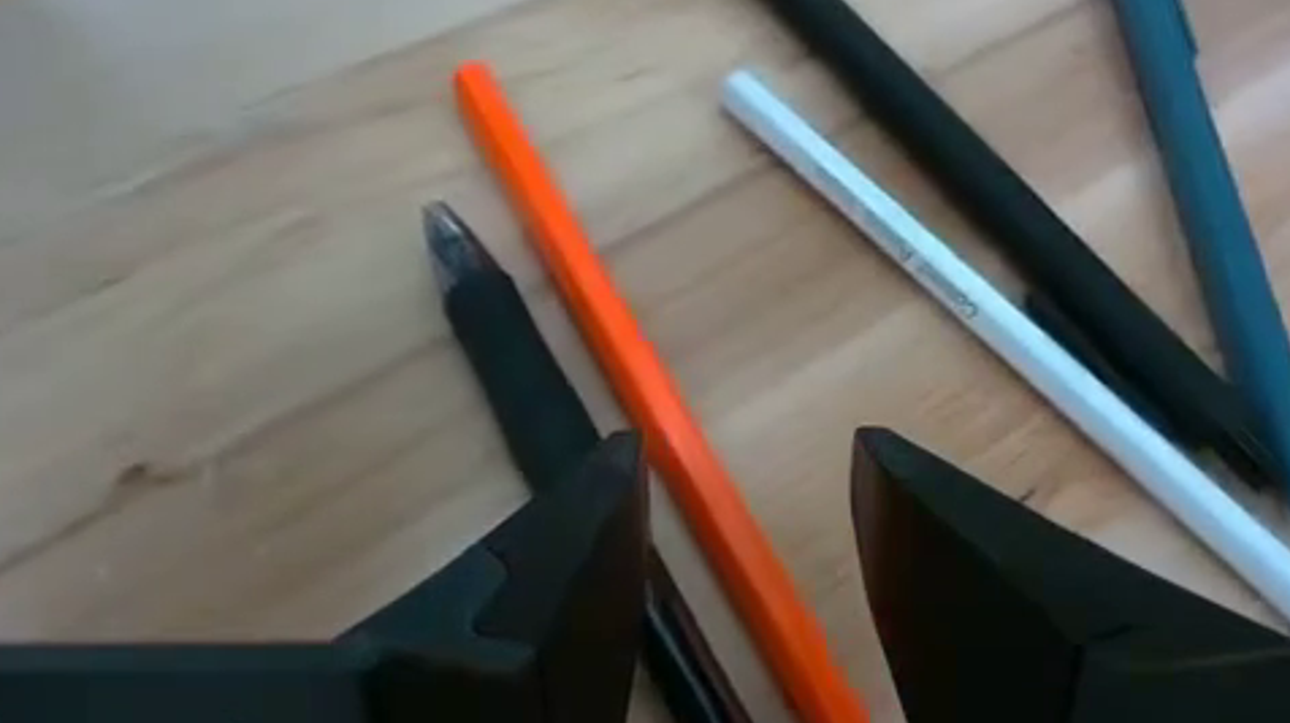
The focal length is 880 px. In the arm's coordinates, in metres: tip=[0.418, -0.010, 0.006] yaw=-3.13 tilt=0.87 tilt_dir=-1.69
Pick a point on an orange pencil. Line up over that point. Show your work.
Orange pencil: pixel (727, 534)
Where the gripper would land: (723, 499)
Gap right in the picture ~ 0.000 m
Gap up in the picture ~ -0.005 m
Picture right, in the arm's axes = (cos(yaw), sin(yaw)) = (cos(-3.13), sin(-3.13)) = (-1.000, -0.012)
Picture up, in the arm's axes = (-sin(yaw), cos(yaw)) = (0.012, -1.000)
Move = gap right * picture right + gap up * picture up = 0.000 * (-1.000, -0.012) + (-0.005) * (0.012, -1.000) = (0.000, 0.005) m
Target = tip + move = (0.418, -0.010) + (0.000, 0.005) = (0.418, -0.005) m
Distance to move = sqrt(0.000**2 + 0.005**2) = 0.005 m
Lined up already (within 0.02 m)? 0.005 < 0.02, so yes
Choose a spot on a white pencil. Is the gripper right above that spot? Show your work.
White pencil: pixel (1180, 486)
Where the gripper would land: (723, 499)
Gap right in the picture ~ 0.067 m
Gap up in the picture ~ 0.004 m
Picture right, in the arm's axes = (cos(yaw), sin(yaw)) = (cos(-3.13), sin(-3.13)) = (-1.000, -0.012)
Picture up, in the arm's axes = (-sin(yaw), cos(yaw)) = (0.012, -1.000)
Move = gap right * picture right + gap up * picture up = 0.067 * (-1.000, -0.012) + 0.004 * (0.012, -1.000) = (-0.067, -0.005) m
Target = tip + move = (0.418, -0.010) + (-0.067, -0.005) = (0.351, -0.015) m
Distance to move = sqrt((-0.067)**2 + (-0.005)**2) = 0.067 m
Lined up (within 0.02 m)? 0.067 >= 0.02, so no
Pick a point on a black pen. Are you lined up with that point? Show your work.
Black pen: pixel (1136, 345)
Where the gripper would land: (723, 499)
Gap right in the picture ~ 0.065 m
Gap up in the picture ~ 0.026 m
Picture right, in the arm's axes = (cos(yaw), sin(yaw)) = (cos(-3.13), sin(-3.13)) = (-1.000, -0.012)
Picture up, in the arm's axes = (-sin(yaw), cos(yaw)) = (0.012, -1.000)
Move = gap right * picture right + gap up * picture up = 0.065 * (-1.000, -0.012) + 0.026 * (0.012, -1.000) = (-0.065, -0.027) m
Target = tip + move = (0.418, -0.010) + (-0.065, -0.027) = (0.353, -0.037) m
Distance to move = sqrt((-0.065)**2 + (-0.027)**2) = 0.070 m
Lined up (within 0.02 m)? 0.070 >= 0.02, so no
